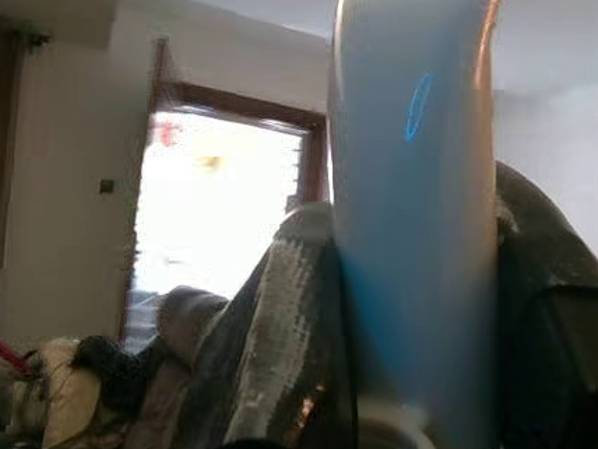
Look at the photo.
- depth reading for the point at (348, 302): 2.8 inches
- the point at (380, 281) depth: 2.7 inches
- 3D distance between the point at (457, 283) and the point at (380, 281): 0.4 inches
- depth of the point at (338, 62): 2.9 inches
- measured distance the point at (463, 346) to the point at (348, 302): 0.6 inches
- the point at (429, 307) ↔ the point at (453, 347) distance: 0.2 inches
